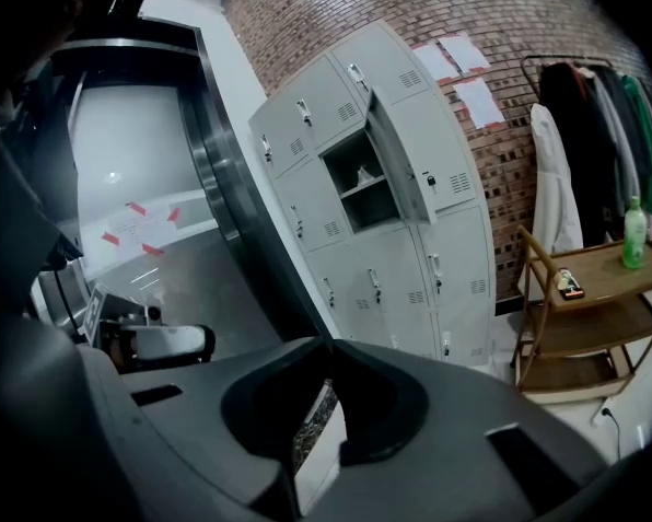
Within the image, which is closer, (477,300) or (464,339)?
(477,300)

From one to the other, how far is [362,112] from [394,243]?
571mm

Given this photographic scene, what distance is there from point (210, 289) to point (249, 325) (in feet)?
0.987

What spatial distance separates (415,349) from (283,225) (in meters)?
1.074

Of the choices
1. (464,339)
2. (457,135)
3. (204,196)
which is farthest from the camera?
(204,196)

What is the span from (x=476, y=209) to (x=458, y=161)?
191 millimetres

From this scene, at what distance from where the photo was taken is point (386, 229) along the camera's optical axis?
26.69 inches

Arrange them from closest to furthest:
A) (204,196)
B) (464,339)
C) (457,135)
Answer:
(457,135) → (464,339) → (204,196)

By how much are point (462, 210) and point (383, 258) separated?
389mm

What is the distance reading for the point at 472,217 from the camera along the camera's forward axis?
0.488m

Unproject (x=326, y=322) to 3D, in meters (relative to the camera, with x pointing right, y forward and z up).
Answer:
(0.002, 1.013, -0.390)

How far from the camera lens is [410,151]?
34.8cm

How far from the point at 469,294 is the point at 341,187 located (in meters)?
0.821

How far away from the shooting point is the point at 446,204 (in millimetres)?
516

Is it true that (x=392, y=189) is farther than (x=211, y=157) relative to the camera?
No

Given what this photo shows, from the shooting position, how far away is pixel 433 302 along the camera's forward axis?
2.273ft

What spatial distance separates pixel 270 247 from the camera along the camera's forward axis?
82.2cm

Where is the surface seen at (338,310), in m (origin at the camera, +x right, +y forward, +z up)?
(0.078, 1.010, -0.310)

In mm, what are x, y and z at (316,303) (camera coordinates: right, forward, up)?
(-57, 982, -259)

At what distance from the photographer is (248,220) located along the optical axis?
2.697ft

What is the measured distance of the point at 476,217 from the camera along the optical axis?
1.571 feet

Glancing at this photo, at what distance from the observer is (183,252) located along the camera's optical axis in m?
0.680
